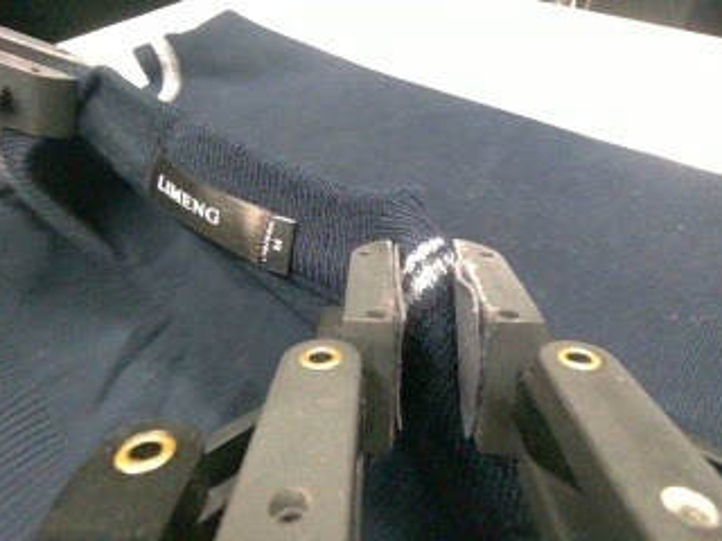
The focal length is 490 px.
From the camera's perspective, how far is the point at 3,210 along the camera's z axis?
0.257m

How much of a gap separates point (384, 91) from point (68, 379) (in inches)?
9.31

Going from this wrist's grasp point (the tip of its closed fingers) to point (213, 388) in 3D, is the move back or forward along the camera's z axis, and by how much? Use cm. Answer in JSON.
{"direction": "forward", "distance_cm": 6.4}

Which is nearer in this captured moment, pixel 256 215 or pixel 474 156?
pixel 256 215

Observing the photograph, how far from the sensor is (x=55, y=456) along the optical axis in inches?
6.39

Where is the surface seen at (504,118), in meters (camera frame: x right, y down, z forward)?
(0.081, -0.086, 0.273)

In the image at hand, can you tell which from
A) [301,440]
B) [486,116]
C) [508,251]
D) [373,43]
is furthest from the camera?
[373,43]

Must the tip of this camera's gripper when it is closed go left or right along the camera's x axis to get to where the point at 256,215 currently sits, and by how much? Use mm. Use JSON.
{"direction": "left", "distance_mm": 47}

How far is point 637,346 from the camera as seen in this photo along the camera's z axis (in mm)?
174

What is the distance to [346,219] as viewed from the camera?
13.7 cm

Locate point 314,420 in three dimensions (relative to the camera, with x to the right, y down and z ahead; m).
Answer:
(-0.006, 0.019, 0.061)

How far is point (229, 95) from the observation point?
33.8cm

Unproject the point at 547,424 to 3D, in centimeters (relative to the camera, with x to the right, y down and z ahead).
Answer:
(2.6, 2.1, 6.6)

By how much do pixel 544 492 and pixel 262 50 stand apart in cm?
36.4

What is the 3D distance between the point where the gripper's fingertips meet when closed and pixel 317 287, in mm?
50

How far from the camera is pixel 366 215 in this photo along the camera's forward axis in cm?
13.2

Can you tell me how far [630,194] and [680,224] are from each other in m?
0.025

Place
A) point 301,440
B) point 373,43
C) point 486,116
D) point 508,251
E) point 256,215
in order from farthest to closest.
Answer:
point 373,43
point 486,116
point 508,251
point 256,215
point 301,440

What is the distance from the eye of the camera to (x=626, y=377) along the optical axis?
0.066 metres

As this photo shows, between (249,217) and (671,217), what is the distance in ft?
0.596

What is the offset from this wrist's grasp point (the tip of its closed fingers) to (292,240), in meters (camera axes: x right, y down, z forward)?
(-0.035, -0.018, 0.040)

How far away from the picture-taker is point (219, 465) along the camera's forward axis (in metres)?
0.066

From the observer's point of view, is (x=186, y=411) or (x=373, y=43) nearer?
(x=186, y=411)

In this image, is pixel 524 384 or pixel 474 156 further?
pixel 474 156

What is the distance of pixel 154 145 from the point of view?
0.179 m

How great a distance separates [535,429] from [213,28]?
39.1 centimetres

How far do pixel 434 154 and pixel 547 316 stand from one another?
0.116m
